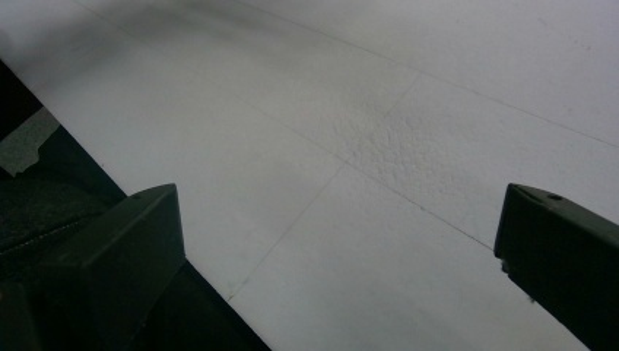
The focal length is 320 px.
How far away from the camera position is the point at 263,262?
185 mm

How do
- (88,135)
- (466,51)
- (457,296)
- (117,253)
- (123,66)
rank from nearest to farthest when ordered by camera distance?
1. (117,253)
2. (457,296)
3. (466,51)
4. (88,135)
5. (123,66)

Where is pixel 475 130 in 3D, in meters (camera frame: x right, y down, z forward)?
(0.105, -0.028, 0.200)

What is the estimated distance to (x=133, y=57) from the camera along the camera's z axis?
308 millimetres

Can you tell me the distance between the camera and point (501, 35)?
23.4 cm

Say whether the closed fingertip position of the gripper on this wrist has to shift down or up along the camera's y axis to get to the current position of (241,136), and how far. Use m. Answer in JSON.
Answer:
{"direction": "up", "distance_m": 0.035}

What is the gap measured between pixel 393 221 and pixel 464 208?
4.0 cm

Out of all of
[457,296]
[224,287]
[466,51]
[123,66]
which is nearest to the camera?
[457,296]

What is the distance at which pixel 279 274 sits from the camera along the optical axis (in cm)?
18.0

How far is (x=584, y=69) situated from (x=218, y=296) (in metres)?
0.27

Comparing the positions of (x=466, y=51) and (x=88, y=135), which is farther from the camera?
(x=88, y=135)

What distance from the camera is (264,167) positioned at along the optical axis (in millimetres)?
217

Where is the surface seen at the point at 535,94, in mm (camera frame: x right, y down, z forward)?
(147, -53, 205)

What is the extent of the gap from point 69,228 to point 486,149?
27.7 centimetres

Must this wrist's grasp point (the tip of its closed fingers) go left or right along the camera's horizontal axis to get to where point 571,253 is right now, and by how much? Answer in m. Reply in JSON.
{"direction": "right", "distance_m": 0.046}

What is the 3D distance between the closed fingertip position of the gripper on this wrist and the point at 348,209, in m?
0.08

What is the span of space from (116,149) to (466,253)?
259 mm

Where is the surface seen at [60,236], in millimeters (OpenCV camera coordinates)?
(-167, 41, 212)

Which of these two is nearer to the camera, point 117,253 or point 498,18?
point 117,253

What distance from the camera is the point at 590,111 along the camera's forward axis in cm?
19.2

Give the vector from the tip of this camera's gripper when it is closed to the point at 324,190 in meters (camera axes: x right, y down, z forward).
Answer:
(0.001, 0.003, 0.087)

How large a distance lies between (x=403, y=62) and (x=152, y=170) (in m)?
0.20

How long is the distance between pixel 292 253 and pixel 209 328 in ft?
0.20

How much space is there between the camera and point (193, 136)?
243 mm

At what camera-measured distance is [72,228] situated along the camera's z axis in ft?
0.70

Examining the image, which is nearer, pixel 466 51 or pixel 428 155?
pixel 428 155

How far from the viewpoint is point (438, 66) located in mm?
231
